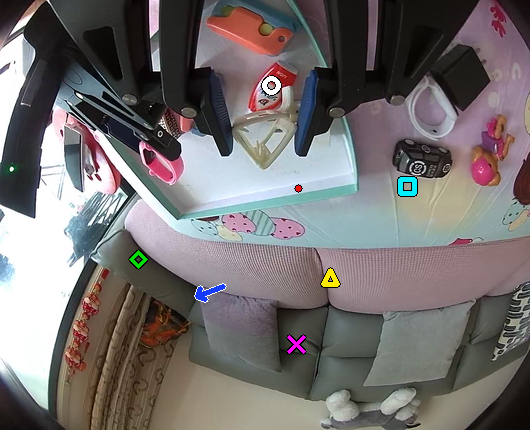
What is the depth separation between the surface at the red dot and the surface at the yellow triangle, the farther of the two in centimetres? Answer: About 24.9cm
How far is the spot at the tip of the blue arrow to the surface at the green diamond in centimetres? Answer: About 42.8cm
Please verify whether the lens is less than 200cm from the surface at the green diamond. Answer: Yes
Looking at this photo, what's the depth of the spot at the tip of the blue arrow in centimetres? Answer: About 102.7cm
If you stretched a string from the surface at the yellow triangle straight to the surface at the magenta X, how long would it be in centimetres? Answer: About 50.2cm
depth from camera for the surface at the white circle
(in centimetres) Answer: About 14.6cm
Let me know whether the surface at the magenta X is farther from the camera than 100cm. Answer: No
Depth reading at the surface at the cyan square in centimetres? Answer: About 19.8cm
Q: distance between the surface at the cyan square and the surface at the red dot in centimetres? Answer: About 13.4cm
